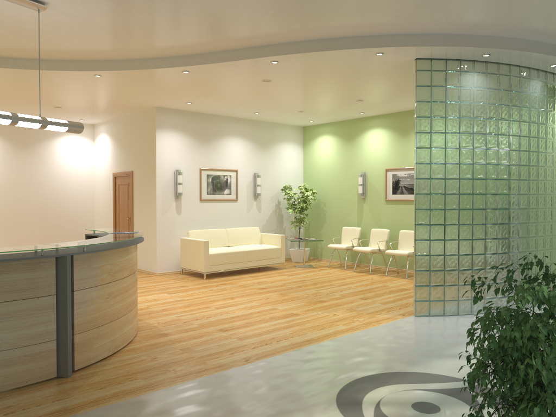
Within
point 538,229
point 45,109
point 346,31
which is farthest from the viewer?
point 45,109

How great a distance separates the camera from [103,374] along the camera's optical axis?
13.9 ft

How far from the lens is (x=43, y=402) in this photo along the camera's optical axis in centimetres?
367

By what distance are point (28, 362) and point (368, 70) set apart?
5.45 m

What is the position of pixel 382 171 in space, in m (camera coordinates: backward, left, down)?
(-10.45, -2.27, -0.81)

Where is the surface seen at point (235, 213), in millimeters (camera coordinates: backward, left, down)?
(-10864, 949, 104)

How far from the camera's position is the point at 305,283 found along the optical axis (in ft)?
28.7

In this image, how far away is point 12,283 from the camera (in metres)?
3.87

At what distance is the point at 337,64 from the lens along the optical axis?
256 inches

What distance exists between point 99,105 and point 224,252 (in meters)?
3.76

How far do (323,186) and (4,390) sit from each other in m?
8.77

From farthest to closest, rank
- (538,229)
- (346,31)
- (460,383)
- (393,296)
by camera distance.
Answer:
(393,296) > (538,229) > (346,31) > (460,383)

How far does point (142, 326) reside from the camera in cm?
584

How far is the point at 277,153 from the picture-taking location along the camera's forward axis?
1167 cm

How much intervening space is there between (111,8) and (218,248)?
18.2 ft

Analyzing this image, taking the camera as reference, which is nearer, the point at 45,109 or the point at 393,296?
the point at 393,296

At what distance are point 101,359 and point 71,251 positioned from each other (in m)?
1.09

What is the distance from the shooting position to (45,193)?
11.2 meters

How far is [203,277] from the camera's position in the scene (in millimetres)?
9334

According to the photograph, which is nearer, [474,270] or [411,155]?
[474,270]

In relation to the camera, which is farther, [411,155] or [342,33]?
[411,155]

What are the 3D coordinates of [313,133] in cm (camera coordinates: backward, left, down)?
(-1198, -88, -187)

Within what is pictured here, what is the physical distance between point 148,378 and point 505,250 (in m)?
4.92
